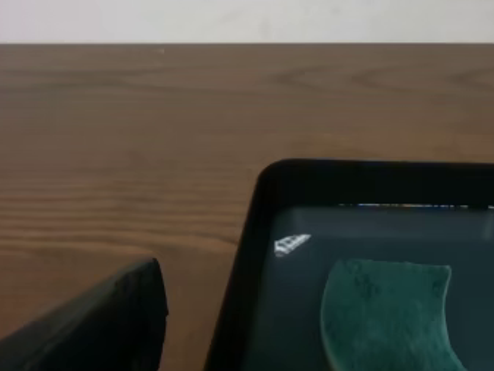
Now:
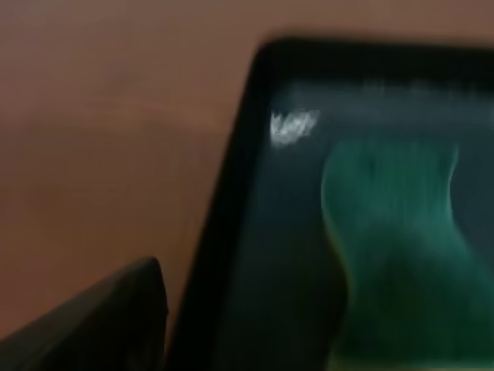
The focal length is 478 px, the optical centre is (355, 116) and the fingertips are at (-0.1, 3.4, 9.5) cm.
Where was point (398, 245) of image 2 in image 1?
[397, 368]
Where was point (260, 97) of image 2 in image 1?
[262, 222]
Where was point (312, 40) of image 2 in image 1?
[310, 165]
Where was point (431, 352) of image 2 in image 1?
out of view
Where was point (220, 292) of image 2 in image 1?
out of view
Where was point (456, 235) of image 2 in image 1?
[453, 356]
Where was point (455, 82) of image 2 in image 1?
[445, 198]
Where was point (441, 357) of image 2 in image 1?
out of view
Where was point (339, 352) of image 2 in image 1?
out of view
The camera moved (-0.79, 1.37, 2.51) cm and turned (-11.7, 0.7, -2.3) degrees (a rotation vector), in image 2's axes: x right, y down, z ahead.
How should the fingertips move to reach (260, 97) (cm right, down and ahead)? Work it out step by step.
Match in image 1: (262, 222)
Lens distortion: small
Corrected for the turn = (262, 222) rotated by (11.7, -0.7, 2.3) degrees = (256, 119)
Shift in y = 119 − 97 = 22 px
Pixels from centre = 119 − 116 = 3 px
Depth = (focal length × move down − pixels from centre × move ahead) ÷ shift = (478 × 1.37 − 3 × 2.51) ÷ 22 = (654.86 − 7.53) ÷ 22 = 647.33 ÷ 22 = 29.4 cm
Right of the camera = (x − centre x) × depth ÷ focal length = (260 − 355) × 29.4 ÷ 478 = -5.8 cm
Down from the camera = (y − centre y) × depth ÷ focal length = (97 − 116) × 29.4 ÷ 478 = -1.2 cm
Offset = (right, down, depth) − fingertips = (-5.8, -1.2, 29.4) − (-0.1, 3.4, 9.5) = (-5.7, -4.6, 19.9) cm
Between the fingers? no
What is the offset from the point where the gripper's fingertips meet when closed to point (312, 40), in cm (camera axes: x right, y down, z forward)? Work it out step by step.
Match in image 1: (310, 165)
Lens distortion: small
Corrected for the turn = (310, 165) rotated by (11.7, -0.7, 2.3) degrees = (304, 65)
Shift in y = 65 − 40 = 25 px
Pixels from centre = 65 − 116 = -51 px
Depth = (focal length × move down − pixels from centre × move ahead) ÷ shift = (478 × 1.37 − (-51) × 2.51) ÷ 25 = (654.86 − (-128.01)) ÷ 25 = 782.87 ÷ 25 = 31.3 cm
Right of the camera = (x − centre x) × depth ÷ focal length = (312 − 355) × 31.3 ÷ 478 = -2.8 cm
Down from the camera = (y − centre y) × depth ÷ focal length = (40 − 116) × 31.3 ÷ 478 = -5.0 cm
Offset = (right, down, depth) − fingertips = (-2.8, -5.0, 31.3) − (-0.1, 3.4, 9.5) = (-2.7, -8.4, 21.8) cm
Between the fingers? no
